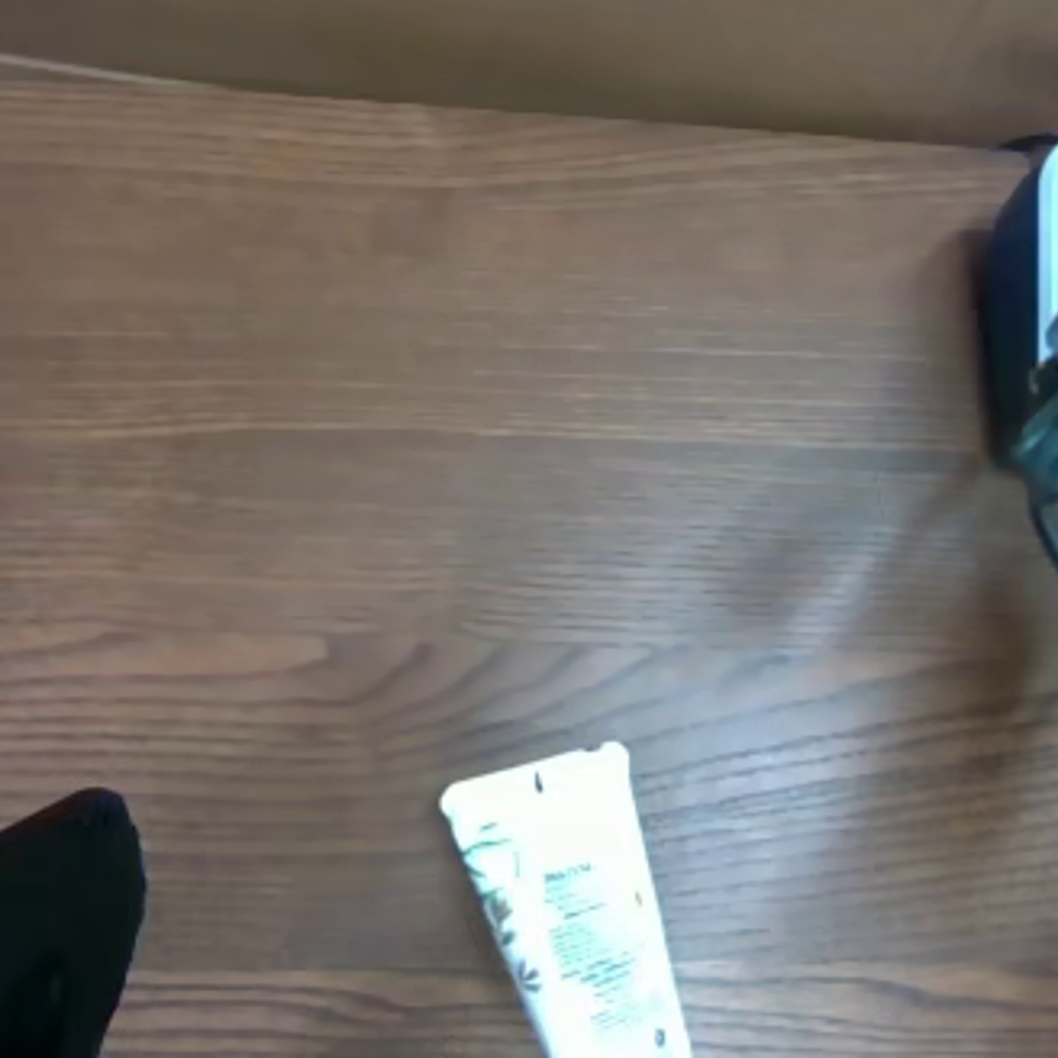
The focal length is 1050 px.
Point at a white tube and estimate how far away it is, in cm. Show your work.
Location: (543, 817)
Endpoints: (493, 932), (654, 898)
Apparent size = sqrt((654 - 493)^2 + (932 - 898)^2) = 165 px
True size: about 6.0 cm
Depth = focal length * true size / apparent size = 1050 * 6.0 / 165 = 38.2 cm
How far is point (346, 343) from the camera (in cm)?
45.7
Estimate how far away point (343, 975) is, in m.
0.384
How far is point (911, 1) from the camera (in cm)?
44.0
